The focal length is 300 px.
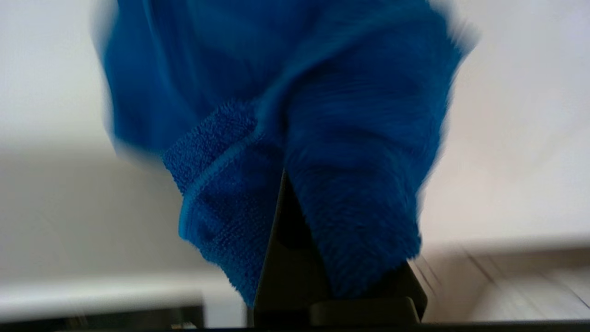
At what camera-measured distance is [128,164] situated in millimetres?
224

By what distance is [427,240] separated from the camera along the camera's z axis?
0.25 meters

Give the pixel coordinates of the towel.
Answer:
[360, 138]

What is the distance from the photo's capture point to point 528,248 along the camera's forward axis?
26.5cm

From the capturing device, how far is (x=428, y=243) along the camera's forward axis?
0.25 metres

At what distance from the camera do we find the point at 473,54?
182mm
